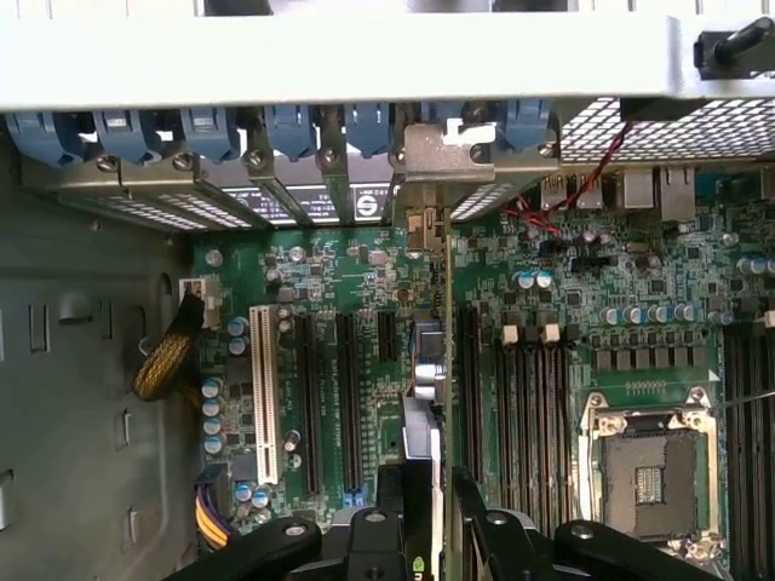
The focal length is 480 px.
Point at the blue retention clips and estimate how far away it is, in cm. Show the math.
Pixel: (291, 127)
Edges: (267, 133), (316, 132)
Size in pixels = √((316 − 267)² + (133 − 132)²) = 49 px
Physical size ≈ 1.2 cm
Depth = focal length × physical size ÷ size in pixels = 480 × 1.2 ÷ 49 = 11.8 cm
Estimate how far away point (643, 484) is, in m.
0.25
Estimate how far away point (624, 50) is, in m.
0.09
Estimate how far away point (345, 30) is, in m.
0.09
